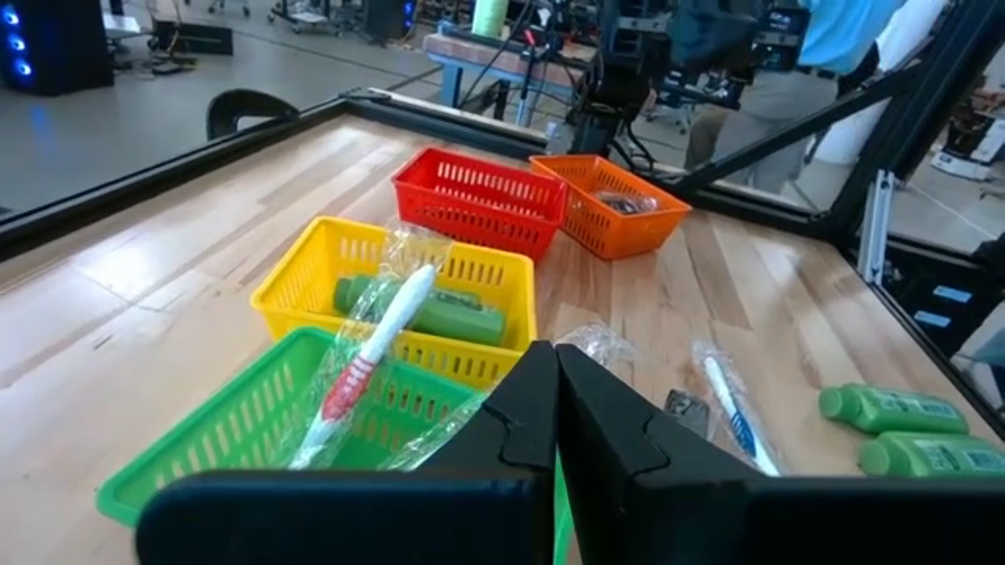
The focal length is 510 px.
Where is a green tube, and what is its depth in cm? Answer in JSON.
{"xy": [873, 408], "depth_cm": 35.5}
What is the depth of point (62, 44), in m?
2.731
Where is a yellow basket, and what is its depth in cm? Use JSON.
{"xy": [336, 250], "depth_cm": 35.7}
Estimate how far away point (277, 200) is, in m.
0.486
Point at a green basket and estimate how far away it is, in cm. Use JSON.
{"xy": [228, 433], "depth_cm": 21.4}
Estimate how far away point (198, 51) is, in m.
3.948
